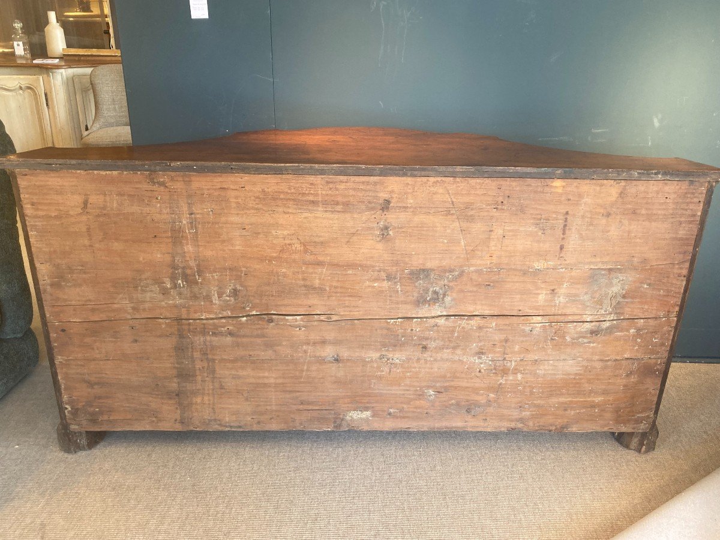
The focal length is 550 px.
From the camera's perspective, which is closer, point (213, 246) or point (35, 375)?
point (213, 246)

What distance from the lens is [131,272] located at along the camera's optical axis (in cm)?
135

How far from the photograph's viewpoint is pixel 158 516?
135cm

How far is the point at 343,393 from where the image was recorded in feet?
4.88

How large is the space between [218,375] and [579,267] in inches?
38.1

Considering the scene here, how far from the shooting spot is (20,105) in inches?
159

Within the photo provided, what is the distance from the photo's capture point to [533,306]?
55.6 inches

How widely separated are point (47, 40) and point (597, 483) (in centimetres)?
528

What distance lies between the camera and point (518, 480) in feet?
4.91

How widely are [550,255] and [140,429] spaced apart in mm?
1176

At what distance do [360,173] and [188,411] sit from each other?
31.5 inches

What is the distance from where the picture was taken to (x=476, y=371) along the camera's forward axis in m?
1.48

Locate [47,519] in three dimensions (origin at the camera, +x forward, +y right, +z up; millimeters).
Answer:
(1330, -753, -602)

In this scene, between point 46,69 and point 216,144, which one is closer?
point 216,144

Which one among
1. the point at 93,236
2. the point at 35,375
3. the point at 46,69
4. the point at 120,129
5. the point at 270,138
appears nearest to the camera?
the point at 93,236

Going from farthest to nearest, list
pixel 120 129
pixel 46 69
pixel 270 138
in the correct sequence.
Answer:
pixel 46 69, pixel 120 129, pixel 270 138

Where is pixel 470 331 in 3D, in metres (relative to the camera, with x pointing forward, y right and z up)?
(1.43, 0.29, -0.16)

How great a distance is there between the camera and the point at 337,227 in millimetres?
1310

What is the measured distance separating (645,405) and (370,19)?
4.57ft

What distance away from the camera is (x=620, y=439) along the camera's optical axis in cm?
166

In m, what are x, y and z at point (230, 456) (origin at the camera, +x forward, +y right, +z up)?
(1.56, -0.36, -0.53)

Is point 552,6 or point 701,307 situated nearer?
point 552,6

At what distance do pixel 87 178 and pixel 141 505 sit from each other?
81 centimetres
